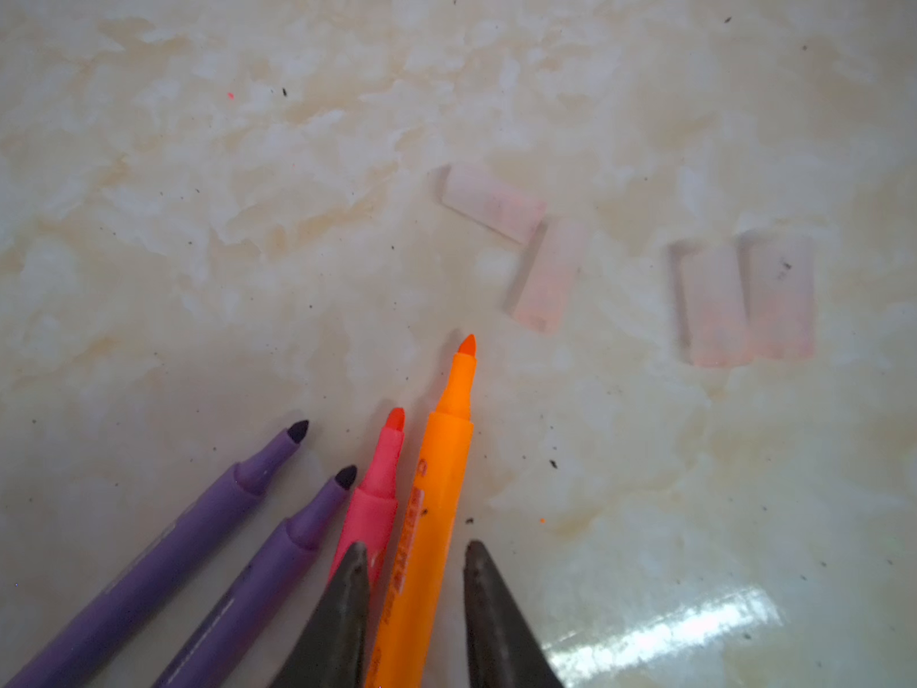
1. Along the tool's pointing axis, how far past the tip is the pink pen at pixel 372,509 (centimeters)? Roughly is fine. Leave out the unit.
2
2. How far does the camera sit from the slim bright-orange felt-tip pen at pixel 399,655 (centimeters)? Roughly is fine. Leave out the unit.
11
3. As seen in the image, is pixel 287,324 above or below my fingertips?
above
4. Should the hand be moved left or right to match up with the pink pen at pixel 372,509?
left
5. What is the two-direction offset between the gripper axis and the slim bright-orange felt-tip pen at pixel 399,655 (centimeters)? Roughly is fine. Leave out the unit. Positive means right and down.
0, 3
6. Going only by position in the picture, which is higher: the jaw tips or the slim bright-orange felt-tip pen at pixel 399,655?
the jaw tips
